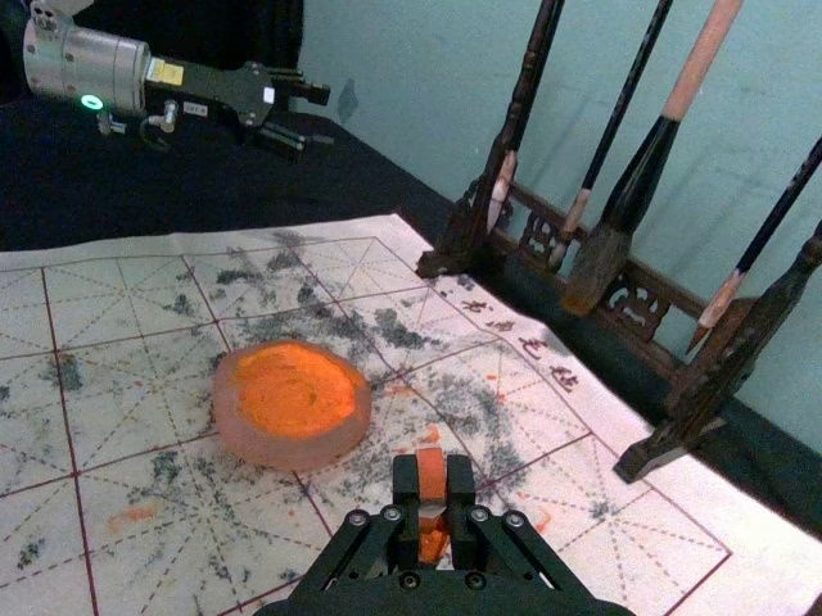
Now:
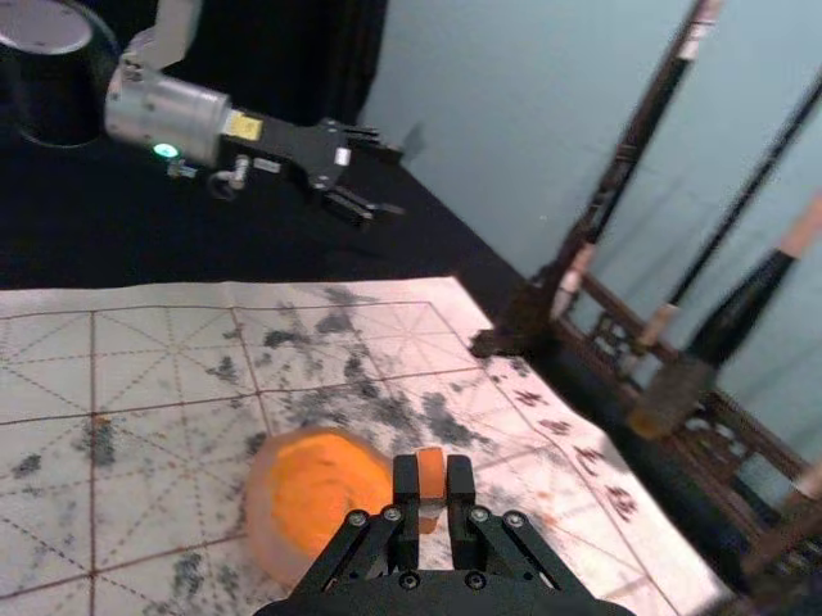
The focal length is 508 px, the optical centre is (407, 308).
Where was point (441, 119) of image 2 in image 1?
[370, 73]
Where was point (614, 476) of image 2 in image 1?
[557, 359]
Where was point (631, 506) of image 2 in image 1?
[572, 380]
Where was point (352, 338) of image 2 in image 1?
[303, 271]
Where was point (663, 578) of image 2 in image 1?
[602, 430]
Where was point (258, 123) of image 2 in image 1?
[182, 70]
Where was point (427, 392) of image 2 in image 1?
[378, 309]
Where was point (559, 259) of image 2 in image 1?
[486, 173]
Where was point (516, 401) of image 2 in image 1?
[464, 309]
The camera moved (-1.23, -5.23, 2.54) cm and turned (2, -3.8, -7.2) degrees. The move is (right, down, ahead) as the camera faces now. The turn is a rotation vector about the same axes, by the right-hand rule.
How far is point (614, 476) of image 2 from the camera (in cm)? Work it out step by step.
Same point in image 1: (557, 359)
Lens distortion: small
With the camera's turn undone = (557, 359) rotated by (-2, 3.8, 7.2) degrees = (586, 399)
Parallax in y = 399 - 476 = -77 px
Pixels from centre = 399 - 308 = 91 px
Depth = (focal length * move down - pixels from centre * move ahead) / parallax = (508 * (-5.23) - 91 * 2.54) / (-77) = (-2656.84 - 231.14) / (-77) = -2887.98 / (-77) = 37.5 cm
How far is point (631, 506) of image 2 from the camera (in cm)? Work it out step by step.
Same point in image 1: (572, 380)
Lens distortion: small
With the camera's turn undone = (572, 380) rotated by (-2, 3.8, 7.2) degrees = (599, 423)
Parallax in y = 423 - 506 = -83 px
Pixels from centre = 423 - 308 = 115 px
Depth = (focal length * move down - pixels from centre * move ahead) / parallax = (508 * (-5.23) - 115 * 2.54) / (-83) = (-2656.84 - 292.1) / (-83) = -2948.94 / (-83) = 35.5 cm
